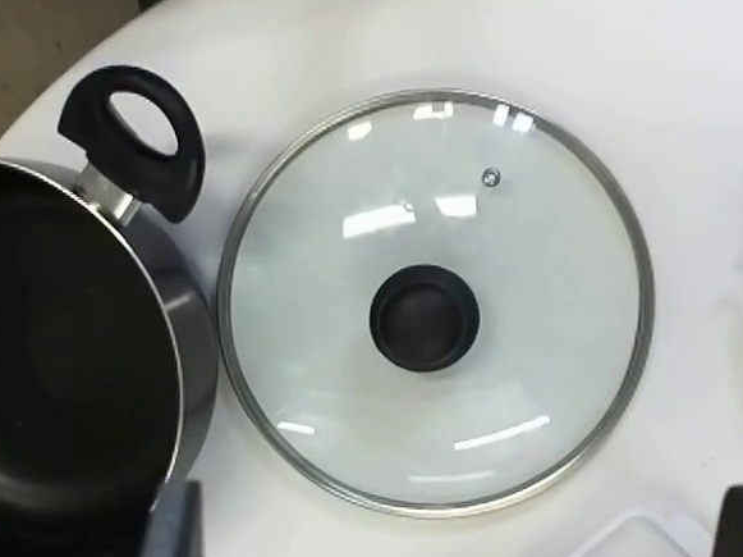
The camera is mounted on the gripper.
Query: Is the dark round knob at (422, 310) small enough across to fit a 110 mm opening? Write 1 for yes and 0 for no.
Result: 1
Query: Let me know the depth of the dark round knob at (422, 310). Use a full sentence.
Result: In camera coordinates, the dark round knob at (422, 310) has a depth of 50.9 cm.
